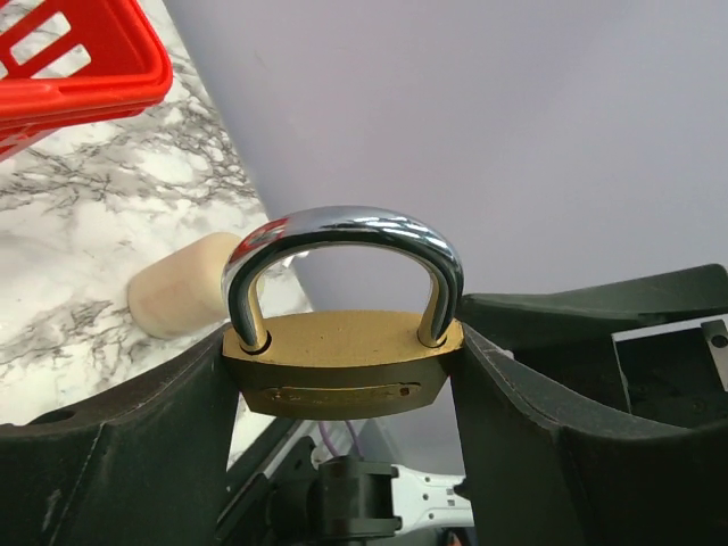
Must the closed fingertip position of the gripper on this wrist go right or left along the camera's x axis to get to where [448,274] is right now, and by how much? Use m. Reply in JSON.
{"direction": "right", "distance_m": 0.025}

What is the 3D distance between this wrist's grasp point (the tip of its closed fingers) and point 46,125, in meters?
0.148

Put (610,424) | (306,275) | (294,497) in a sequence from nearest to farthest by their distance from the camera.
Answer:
(610,424)
(294,497)
(306,275)

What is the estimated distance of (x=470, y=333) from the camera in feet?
0.434

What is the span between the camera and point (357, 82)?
620 millimetres

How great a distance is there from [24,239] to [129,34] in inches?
9.59

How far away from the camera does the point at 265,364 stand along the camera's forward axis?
0.119 metres

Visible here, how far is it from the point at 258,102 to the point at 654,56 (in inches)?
20.57

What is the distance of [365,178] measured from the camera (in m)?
0.659

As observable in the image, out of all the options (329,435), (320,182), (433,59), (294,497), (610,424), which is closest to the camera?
(610,424)

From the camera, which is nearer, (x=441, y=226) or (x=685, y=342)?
(x=685, y=342)

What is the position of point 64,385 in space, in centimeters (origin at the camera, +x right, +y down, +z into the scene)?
(-24.5, 8.6, 35.7)

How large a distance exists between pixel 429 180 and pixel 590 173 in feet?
0.679

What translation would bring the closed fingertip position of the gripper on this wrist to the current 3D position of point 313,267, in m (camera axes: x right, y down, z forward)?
(-0.082, -0.036, 0.584)

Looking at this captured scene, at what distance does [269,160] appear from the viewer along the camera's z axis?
2.301 ft

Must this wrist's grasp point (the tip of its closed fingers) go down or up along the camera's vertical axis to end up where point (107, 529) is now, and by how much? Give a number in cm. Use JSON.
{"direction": "down", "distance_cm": 2.3}

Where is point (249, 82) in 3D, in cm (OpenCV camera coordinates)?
(-17.8, -29.7, 67.2)

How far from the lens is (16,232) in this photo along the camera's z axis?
0.364 m

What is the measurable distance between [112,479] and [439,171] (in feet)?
1.952

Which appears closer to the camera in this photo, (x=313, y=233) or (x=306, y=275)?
(x=313, y=233)

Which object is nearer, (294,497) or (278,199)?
(294,497)

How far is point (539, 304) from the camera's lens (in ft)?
0.604

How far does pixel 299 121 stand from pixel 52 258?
396 millimetres

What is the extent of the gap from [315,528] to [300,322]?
1.209 ft

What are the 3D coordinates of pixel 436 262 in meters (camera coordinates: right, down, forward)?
(0.015, -0.004, 0.100)

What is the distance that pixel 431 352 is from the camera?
0.404 feet

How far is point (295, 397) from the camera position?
12.6cm
